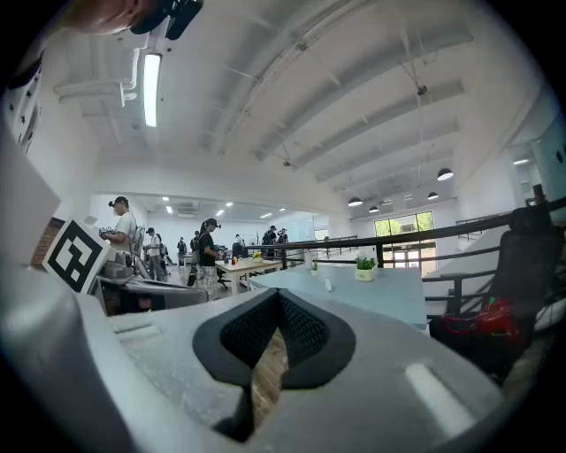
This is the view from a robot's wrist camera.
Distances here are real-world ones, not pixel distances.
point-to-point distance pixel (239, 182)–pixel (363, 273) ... 3.4 metres.
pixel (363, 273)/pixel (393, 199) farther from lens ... Pixel (393, 199).
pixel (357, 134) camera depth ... 2.8 metres.
